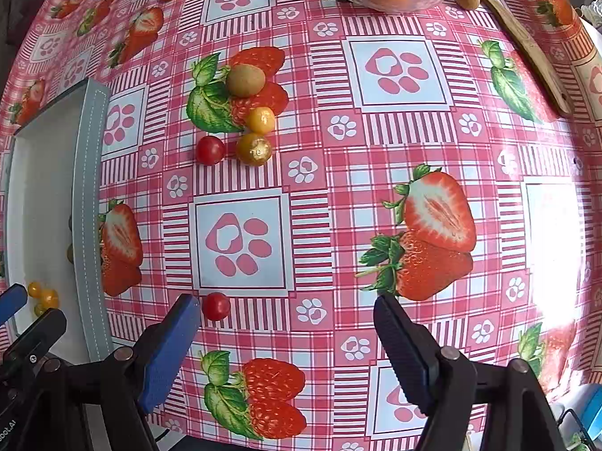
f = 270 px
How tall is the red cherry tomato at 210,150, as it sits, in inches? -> 0.6 inches.
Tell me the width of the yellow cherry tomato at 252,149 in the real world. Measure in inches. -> 0.9 inches.
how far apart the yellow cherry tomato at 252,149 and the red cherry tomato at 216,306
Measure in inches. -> 4.2 inches.
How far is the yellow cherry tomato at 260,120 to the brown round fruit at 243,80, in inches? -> 1.4 inches.
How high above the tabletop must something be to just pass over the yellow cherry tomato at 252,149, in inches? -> 0.7 inches.
